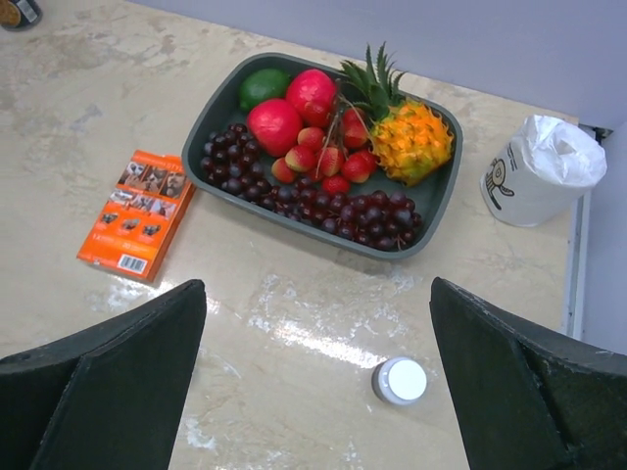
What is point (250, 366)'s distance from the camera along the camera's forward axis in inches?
18.52

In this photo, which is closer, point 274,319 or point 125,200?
point 274,319

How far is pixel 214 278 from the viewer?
1.678 feet

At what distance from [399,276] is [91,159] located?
1.600ft

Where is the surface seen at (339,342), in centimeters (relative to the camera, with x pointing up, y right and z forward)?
(-12.7, 2.3, 48.3)

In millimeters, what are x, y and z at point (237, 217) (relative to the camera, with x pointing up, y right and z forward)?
(33, -118, 545)

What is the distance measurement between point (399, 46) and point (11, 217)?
25.07 inches

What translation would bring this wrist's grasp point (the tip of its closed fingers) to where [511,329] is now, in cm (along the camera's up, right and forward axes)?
(-0.3, 4.7, -5.7)

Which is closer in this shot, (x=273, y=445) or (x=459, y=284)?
(x=273, y=445)

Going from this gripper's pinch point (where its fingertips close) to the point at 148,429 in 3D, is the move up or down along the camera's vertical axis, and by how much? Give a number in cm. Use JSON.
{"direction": "down", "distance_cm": 3.1}

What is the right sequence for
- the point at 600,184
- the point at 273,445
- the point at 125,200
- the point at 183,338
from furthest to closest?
the point at 600,184
the point at 125,200
the point at 273,445
the point at 183,338

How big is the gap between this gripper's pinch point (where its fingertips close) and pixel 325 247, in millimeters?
382

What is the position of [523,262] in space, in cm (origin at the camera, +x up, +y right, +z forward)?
(-3.0, 27.9, 52.9)

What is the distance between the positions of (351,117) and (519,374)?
0.484 metres

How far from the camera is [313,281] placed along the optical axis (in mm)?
513

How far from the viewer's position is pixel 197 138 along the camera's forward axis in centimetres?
52.8

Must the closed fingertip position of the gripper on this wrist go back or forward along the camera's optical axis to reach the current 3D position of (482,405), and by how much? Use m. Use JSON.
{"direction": "back", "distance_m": 0.048}

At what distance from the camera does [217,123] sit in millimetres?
566

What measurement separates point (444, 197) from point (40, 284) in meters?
0.541

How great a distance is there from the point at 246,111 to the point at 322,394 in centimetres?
41.0

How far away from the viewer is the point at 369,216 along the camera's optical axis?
0.476 metres

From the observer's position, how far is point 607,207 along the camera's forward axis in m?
0.560

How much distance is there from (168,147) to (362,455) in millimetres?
504

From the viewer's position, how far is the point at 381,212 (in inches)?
18.75

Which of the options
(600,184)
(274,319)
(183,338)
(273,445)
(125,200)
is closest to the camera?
(183,338)

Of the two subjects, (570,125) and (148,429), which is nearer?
(148,429)

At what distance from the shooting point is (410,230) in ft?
1.640
